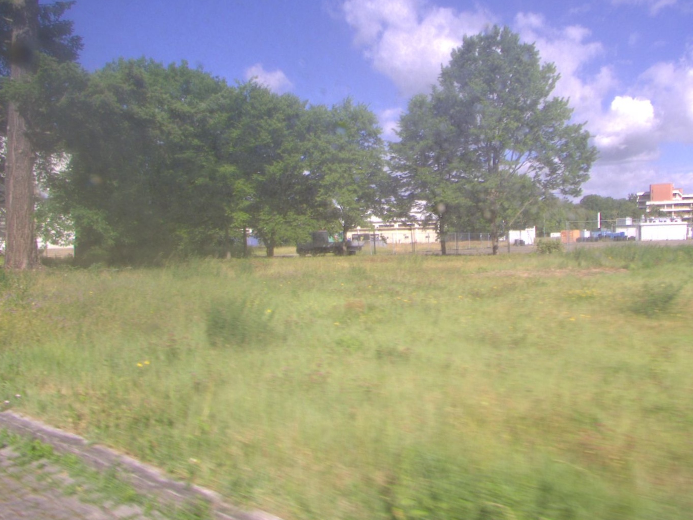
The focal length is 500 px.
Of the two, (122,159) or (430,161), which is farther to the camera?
(430,161)

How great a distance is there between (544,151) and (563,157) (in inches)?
122

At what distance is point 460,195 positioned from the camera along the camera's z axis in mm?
23622

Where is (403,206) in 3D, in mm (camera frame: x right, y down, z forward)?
(3290, -2968, 28306)

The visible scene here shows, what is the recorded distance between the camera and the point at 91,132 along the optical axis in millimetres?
17526

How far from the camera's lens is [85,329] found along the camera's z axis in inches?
271

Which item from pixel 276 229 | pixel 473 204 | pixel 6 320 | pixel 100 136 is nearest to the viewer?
pixel 6 320

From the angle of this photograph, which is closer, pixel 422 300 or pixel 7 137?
pixel 422 300

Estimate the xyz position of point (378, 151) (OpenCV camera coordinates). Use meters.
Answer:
(2.08, -6.57, 31.10)

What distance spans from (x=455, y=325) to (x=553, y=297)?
12.4 feet

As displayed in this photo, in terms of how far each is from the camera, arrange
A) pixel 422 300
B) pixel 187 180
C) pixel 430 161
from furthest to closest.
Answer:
pixel 187 180 → pixel 430 161 → pixel 422 300

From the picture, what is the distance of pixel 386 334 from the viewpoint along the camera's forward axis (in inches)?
282

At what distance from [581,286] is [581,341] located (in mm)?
6489

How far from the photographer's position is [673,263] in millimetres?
16818

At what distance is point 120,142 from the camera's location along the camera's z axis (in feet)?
65.5

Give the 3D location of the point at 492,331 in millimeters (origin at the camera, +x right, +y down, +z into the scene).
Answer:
(2164, 1022, 7172)

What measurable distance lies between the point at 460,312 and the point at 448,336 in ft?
6.46

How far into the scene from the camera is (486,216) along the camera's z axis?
2832cm

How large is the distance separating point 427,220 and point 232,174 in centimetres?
1278

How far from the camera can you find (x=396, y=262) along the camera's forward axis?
23.3 metres

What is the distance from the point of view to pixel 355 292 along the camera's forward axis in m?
12.1

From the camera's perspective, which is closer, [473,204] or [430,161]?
[473,204]

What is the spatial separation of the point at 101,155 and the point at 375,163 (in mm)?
15933
